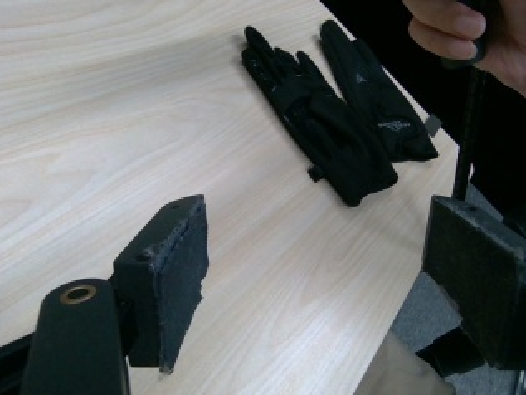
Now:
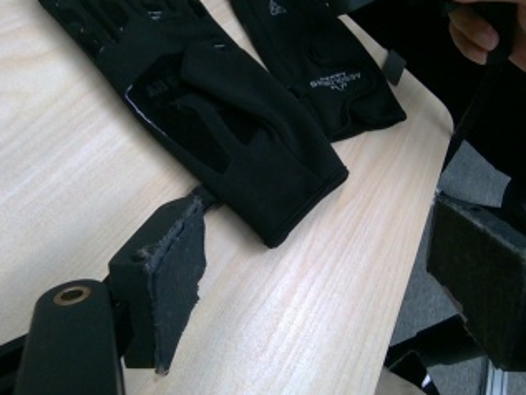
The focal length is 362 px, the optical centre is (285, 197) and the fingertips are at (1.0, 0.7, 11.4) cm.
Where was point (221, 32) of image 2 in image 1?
[329, 88]
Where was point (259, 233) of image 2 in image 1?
[344, 198]
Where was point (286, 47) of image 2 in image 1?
[364, 101]
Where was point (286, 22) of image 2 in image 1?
[366, 87]
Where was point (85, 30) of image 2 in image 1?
[266, 78]
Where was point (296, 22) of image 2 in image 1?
[372, 88]
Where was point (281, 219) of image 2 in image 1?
[358, 191]
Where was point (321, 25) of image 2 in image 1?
[387, 92]
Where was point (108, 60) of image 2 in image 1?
[275, 95]
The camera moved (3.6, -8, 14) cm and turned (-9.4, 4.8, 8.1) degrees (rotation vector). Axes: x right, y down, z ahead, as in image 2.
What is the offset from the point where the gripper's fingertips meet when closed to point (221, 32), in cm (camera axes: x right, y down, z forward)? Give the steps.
Match in image 1: (329, 88)
Lens distortion: small
Corrected for the turn = (329, 88) rotated by (9.4, -4.8, -8.1) degrees = (279, 17)
Parallax in x = 279 − 221 = 58 px
Pixels from centre = 279 − 285 = -6 px
Depth = (focal length × move right − pixels from centre × move ahead) ÷ parallax = (362 × 3.6 − (-6) × 14) ÷ 58 = (1303.2 − (-84)) ÷ 58 = 1387.2 ÷ 58 = 23.9 cm
Right of the camera ≈ -4.3 cm
Down from the camera ≈ -11.0 cm
From the fingertips = (right, down, depth) − fingertips = (-4.3, -11.0, 23.9) − (1.0, 0.7, 11.4) = (-5.3, -11.7, 12.5) cm
Between the fingers? no
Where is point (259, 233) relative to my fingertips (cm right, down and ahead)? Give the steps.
Match in image 1: (344, 198)
Lens distortion: small
Corrected for the turn = (344, 198) rotated by (9.4, -4.8, -8.1) degrees = (309, 132)
Parallax in y = 132 − 233 = -101 px
Pixels from centre = 132 − 197 = -65 px
Depth = (focal length × move down − pixels from centre × move ahead) ÷ parallax = (362 × (-8) − (-65) × 14) ÷ (-101) = (-2896 − (-910)) ÷ (-101) = -1986 ÷ (-101) = 19.7 cm
Right of the camera = (x − centre x) × depth ÷ focal length = (259 − 285) × 19.7 ÷ 362 = -1.4 cm
Down from the camera = (y − centre y) × depth ÷ focal length = (233 − 197) × 19.7 ÷ 362 = 2.0 cm
From the fingertips = (right, down, depth) − fingertips = (-1.4, 2.0, 19.7) − (1.0, 0.7, 11.4) = (-2.4, 1.3, 8.3) cm
Between the fingers? no
